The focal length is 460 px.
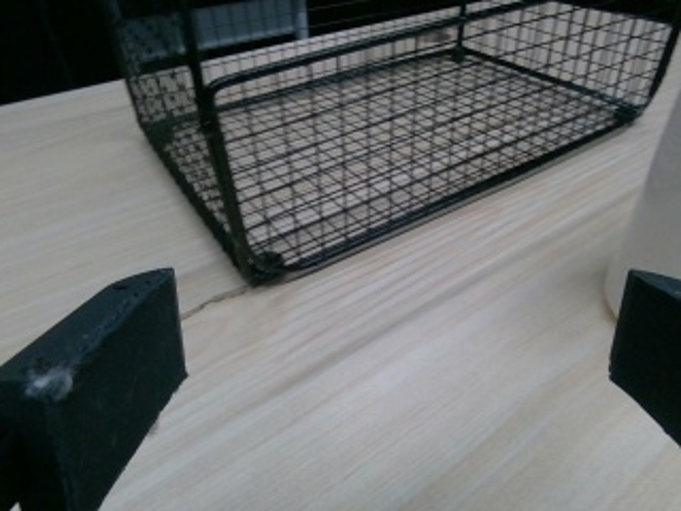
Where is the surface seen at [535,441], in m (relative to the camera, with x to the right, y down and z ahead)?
(0.067, 0.064, 0.156)

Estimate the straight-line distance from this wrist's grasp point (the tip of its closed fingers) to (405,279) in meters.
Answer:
0.109

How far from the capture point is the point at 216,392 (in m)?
0.177

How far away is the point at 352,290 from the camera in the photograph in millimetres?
216

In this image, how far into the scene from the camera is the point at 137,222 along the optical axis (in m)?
0.264

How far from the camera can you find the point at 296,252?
0.234 metres

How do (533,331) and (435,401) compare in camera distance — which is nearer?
(435,401)

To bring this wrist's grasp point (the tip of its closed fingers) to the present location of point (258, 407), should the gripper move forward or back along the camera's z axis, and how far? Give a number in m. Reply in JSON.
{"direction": "forward", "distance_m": 0.058}

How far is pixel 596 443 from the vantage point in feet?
0.505

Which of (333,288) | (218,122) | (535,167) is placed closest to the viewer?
(218,122)

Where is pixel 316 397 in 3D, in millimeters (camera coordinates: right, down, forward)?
(-9, 53, 173)

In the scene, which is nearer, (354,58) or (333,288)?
(333,288)

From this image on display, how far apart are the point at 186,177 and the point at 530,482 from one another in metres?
0.236

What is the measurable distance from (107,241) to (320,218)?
115 millimetres

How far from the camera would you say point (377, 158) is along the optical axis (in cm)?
30.8

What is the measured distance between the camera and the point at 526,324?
0.641 ft

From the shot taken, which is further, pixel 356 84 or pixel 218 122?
pixel 356 84

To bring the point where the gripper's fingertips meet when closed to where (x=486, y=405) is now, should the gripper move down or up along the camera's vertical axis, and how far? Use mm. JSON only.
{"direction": "down", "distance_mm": 47}

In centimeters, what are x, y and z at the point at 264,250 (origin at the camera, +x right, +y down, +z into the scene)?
(-3.8, -0.3, 23.5)

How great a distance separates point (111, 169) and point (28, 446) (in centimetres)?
29.2

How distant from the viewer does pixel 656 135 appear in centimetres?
32.6

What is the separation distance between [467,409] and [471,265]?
0.081 m

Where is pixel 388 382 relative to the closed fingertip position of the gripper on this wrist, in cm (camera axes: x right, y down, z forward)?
(0.5, 4.1, 6.4)

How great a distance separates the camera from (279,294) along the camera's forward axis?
0.216 meters

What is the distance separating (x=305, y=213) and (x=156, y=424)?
134 mm

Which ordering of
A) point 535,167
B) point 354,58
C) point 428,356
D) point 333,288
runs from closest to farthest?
1. point 428,356
2. point 333,288
3. point 535,167
4. point 354,58

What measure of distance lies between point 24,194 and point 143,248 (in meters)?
0.110
